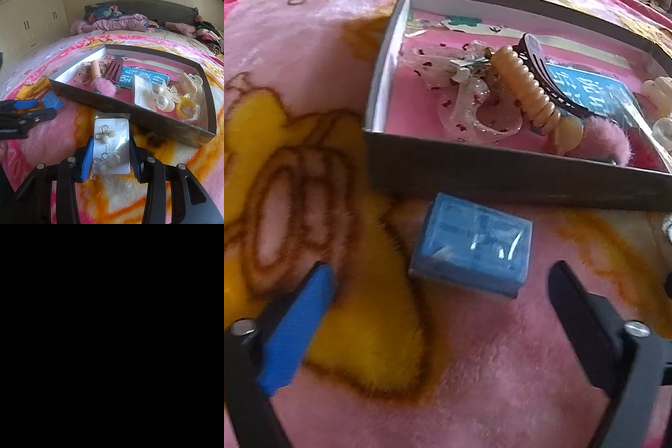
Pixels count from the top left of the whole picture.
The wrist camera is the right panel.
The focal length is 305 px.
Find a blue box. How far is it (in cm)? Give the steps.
Position in the image: (473, 250)
Opposite edges: (463, 286), (488, 207)
Apparent size = sqrt((488 - 463)^2 + (286 - 207)^2) = 83 px
Real size ≈ 3.2 cm
Depth = focal length * real size / apparent size = 305 * 3.2 / 83 = 11.8 cm
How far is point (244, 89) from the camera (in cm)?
17.2
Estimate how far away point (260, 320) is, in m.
0.07
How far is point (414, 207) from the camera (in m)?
0.14
